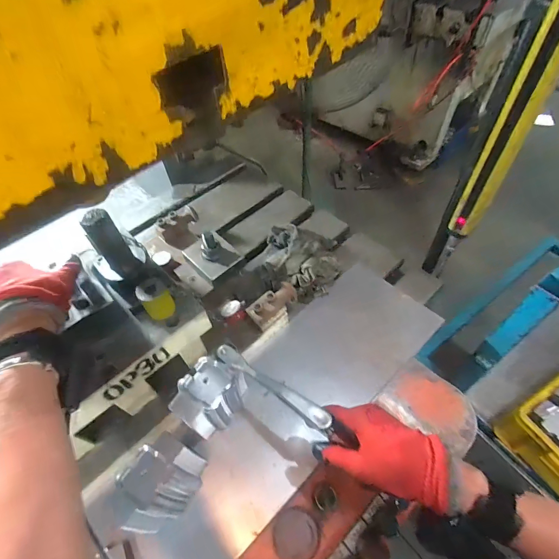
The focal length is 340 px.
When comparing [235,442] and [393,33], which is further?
[393,33]

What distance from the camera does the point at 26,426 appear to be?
0.25m

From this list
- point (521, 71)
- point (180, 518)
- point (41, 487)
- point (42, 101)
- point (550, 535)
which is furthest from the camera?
point (180, 518)

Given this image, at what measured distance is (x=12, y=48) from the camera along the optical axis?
119 millimetres

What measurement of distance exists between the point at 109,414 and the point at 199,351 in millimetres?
169

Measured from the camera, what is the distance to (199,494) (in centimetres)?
46.0

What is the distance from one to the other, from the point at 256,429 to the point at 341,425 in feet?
0.68

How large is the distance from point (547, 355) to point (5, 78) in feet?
3.61

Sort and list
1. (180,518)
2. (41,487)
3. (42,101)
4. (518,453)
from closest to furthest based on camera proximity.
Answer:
(42,101) < (41,487) < (180,518) < (518,453)

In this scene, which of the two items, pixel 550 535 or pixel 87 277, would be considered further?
pixel 87 277

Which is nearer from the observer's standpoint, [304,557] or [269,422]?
[304,557]

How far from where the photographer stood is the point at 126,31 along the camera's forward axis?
0.14 metres

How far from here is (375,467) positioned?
303 mm

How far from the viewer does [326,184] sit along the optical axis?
2335mm

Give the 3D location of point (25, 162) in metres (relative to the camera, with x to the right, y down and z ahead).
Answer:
(-0.106, -0.049, 0.139)

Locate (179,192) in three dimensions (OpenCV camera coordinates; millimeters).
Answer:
(-265, -228, 888)

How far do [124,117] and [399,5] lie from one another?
223.3 centimetres

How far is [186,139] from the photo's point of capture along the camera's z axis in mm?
327

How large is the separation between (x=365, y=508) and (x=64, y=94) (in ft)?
1.77

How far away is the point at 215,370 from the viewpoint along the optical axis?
0.44 meters

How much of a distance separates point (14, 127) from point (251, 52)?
0.12 metres

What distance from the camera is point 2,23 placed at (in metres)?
0.11

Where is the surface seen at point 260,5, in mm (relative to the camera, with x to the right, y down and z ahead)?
(-10, -139, 175)
